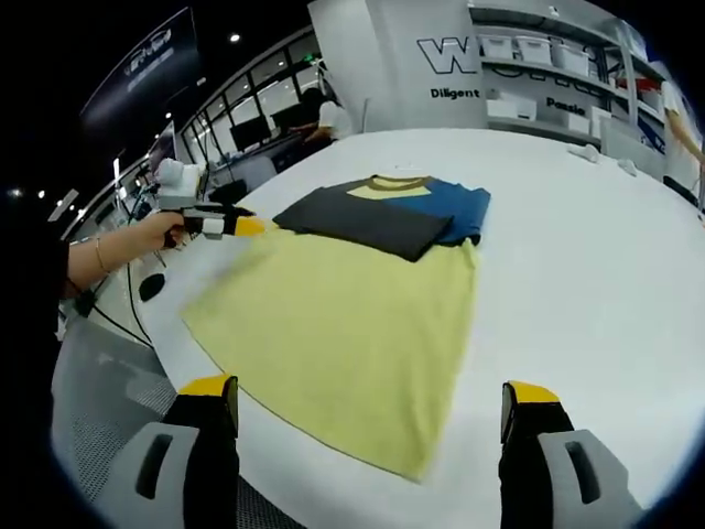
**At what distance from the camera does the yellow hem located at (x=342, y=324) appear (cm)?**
It's roughly 21.3 cm from the lens.

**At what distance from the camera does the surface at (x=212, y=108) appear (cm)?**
It's roughly 332.6 cm from the lens.

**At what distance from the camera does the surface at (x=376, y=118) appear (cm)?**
It's roughly 208.9 cm from the lens.

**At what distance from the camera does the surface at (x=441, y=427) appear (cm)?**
It's roughly 12.8 cm from the lens.

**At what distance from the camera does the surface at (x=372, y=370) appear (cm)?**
It's roughly 17.2 cm from the lens.

